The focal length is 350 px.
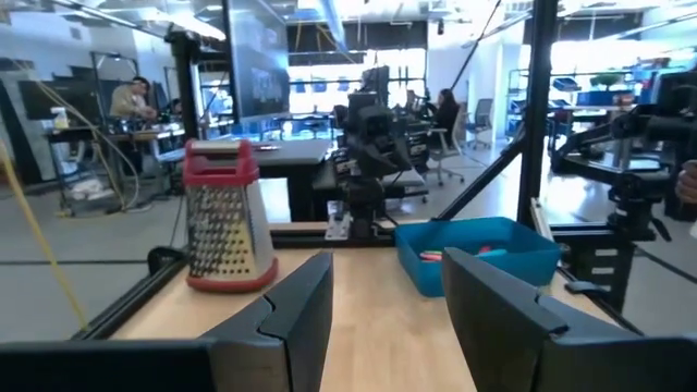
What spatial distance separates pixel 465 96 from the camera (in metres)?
5.135

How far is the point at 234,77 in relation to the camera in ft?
3.210

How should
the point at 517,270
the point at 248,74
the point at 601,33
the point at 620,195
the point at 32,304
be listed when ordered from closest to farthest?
1. the point at 517,270
2. the point at 620,195
3. the point at 248,74
4. the point at 32,304
5. the point at 601,33

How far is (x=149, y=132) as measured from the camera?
13.723 feet

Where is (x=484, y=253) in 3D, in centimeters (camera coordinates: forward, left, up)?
(70.0, -26.4, -10.6)

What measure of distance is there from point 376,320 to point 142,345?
51.8 cm

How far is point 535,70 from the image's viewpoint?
2.280 ft

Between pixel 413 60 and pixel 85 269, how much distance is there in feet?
14.754

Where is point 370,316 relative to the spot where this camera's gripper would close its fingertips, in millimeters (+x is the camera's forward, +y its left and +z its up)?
(424, -19, -157)

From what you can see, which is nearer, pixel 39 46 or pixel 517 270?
pixel 517 270

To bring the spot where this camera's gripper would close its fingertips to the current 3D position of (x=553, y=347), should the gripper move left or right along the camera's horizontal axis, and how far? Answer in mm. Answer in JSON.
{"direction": "right", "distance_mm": 22}

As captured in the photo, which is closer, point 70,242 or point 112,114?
point 70,242

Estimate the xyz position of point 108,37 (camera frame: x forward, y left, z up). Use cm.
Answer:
(456.2, 317.9, 212.2)

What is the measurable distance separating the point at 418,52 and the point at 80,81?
165.60 inches

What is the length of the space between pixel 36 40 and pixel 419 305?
536.9 cm

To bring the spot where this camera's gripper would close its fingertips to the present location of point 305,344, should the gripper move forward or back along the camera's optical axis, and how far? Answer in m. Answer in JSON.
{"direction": "back", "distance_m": 0.038}

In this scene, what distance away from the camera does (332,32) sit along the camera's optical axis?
4672mm

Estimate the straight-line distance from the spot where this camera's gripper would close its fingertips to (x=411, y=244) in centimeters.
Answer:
64.4

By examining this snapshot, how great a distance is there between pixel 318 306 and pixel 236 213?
53.2 cm

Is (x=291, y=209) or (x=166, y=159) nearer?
(x=291, y=209)

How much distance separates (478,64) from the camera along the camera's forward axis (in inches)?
197.80

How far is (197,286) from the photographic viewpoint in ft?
1.999

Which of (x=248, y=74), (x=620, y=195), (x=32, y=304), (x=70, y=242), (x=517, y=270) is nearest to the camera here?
(x=517, y=270)

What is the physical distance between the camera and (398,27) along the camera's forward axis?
4902 millimetres

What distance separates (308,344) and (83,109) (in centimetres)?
498.6

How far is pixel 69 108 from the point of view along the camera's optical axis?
12.276 feet

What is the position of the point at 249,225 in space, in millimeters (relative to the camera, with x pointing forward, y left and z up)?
(592, 170, -44)
